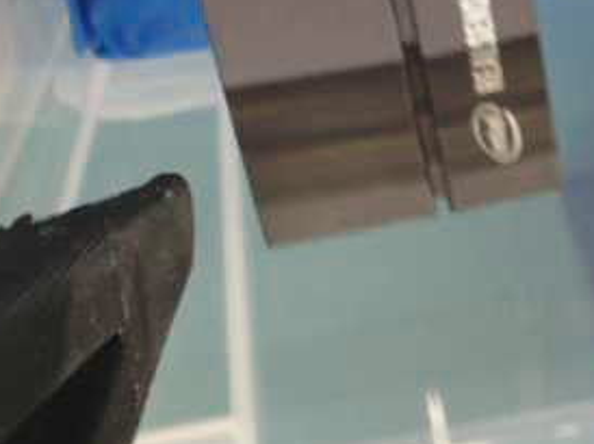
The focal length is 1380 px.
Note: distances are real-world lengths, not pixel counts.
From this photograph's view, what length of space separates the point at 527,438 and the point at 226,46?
0.262 feet

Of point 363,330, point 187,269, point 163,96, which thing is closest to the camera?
point 187,269

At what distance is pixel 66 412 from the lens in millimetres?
143

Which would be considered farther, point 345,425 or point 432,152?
point 432,152

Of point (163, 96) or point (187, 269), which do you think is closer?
point (187, 269)

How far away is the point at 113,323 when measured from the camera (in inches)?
5.63

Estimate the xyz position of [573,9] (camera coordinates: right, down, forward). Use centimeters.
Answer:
(6.5, -5.0, 32.0)

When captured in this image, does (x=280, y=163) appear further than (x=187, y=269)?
Yes

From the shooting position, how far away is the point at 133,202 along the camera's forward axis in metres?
0.151

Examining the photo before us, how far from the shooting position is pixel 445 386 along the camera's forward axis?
0.729 feet

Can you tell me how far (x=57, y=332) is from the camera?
127 mm

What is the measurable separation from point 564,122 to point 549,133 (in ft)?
0.147

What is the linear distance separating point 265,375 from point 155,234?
84 mm

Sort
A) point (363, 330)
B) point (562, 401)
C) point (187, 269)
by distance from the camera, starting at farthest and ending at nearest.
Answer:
1. point (363, 330)
2. point (562, 401)
3. point (187, 269)

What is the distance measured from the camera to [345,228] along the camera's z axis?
24.7cm

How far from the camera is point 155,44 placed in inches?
12.77

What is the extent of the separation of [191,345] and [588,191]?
8.1 centimetres

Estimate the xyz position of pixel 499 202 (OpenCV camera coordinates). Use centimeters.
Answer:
(3.6, -0.3, 24.5)

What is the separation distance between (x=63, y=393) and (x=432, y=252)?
12.2 centimetres

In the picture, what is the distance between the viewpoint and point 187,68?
0.325 metres

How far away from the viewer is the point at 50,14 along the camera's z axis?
293mm

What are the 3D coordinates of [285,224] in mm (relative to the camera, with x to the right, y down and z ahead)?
(-2, 0, 247)

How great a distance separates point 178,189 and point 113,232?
22 mm
